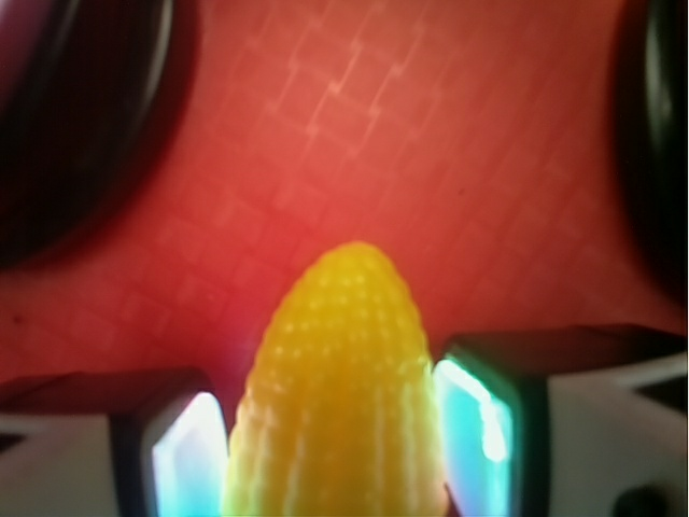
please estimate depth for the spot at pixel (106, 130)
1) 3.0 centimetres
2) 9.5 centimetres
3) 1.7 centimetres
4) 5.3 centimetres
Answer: 4)
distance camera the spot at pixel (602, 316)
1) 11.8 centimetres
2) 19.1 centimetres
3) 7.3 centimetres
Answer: 3)
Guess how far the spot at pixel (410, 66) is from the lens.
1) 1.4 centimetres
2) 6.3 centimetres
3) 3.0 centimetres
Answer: 2)
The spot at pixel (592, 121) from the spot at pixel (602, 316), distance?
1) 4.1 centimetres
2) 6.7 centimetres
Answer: 1)
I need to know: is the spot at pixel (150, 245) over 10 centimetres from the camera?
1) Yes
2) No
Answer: 2)
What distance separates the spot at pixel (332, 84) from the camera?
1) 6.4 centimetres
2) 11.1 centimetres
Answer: 1)
